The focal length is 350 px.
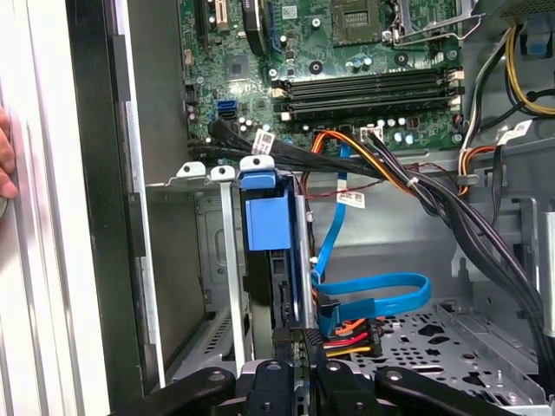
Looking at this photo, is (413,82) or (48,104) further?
(48,104)

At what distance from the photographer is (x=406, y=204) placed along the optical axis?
0.326m

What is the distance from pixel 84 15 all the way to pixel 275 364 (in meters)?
0.176

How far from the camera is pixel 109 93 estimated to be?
0.529 ft

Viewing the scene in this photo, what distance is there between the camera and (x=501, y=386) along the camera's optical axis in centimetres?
19.8

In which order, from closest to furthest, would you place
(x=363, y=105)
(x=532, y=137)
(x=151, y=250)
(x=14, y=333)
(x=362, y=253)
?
(x=151, y=250) < (x=532, y=137) < (x=363, y=105) < (x=362, y=253) < (x=14, y=333)

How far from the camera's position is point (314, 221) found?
1.091 feet

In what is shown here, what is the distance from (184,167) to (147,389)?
0.114 m

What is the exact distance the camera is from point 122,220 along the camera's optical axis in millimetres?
164

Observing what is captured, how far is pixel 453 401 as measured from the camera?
9.2 centimetres

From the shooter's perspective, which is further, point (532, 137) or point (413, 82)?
point (413, 82)

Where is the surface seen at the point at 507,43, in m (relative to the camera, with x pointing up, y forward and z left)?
(0.138, 0.279, -0.191)

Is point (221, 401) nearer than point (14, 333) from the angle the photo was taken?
Yes

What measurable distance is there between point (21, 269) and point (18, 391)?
132mm

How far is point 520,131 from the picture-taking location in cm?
22.5

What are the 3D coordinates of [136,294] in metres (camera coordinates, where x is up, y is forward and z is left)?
(-0.040, 0.168, 0.068)

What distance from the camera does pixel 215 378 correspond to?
0.348 feet

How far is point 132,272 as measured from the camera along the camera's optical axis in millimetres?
167

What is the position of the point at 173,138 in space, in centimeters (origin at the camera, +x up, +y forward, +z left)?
(5.8, 27.0, 8.1)

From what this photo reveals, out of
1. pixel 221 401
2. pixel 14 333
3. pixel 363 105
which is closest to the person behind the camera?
pixel 221 401

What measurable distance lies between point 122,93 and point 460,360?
0.260 meters

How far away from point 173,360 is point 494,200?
0.797 ft

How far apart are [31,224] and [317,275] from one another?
30.6 centimetres
